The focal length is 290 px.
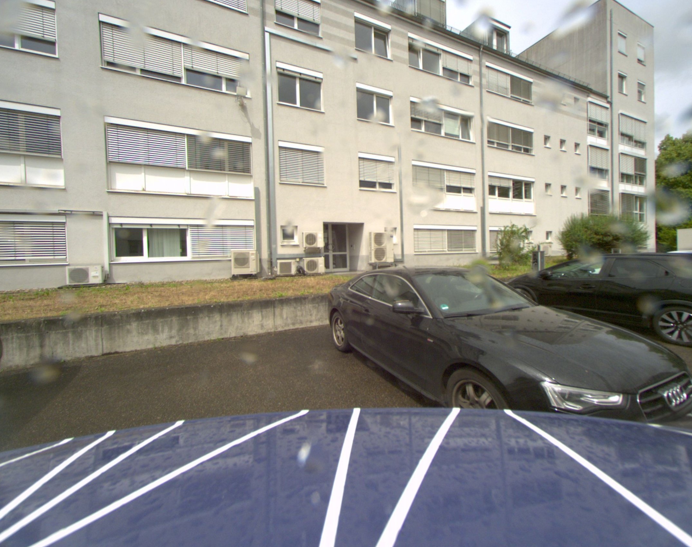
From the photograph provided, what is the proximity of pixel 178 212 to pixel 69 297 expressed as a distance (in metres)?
3.69

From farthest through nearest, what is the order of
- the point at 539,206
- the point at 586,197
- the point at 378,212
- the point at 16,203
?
the point at 586,197
the point at 539,206
the point at 378,212
the point at 16,203

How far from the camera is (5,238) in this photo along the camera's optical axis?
8.40 metres

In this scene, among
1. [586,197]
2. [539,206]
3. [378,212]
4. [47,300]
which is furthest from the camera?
[586,197]

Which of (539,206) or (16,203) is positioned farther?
(539,206)

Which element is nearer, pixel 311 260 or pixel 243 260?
pixel 243 260

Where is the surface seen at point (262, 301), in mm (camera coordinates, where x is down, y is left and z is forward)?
(612, 1819, 6588)

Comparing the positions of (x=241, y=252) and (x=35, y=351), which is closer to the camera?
(x=35, y=351)

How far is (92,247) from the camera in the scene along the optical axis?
9129mm

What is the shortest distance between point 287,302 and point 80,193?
7627mm

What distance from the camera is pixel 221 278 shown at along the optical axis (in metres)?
10.6

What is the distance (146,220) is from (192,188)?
1.77m

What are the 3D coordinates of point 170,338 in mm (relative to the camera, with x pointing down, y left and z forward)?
(1105, 3000, 5237)

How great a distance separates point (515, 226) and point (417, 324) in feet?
55.7

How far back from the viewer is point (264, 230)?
11.1 meters

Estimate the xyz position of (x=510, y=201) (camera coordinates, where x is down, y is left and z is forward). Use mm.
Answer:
(-4251, -9691, 16728)

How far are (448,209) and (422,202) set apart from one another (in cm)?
168

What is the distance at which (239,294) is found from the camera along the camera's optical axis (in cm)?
768

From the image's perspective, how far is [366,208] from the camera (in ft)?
41.8

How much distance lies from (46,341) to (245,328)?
2.77m

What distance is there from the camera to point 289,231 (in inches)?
457

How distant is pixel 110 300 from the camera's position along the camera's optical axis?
748 cm

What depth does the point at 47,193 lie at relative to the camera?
340 inches
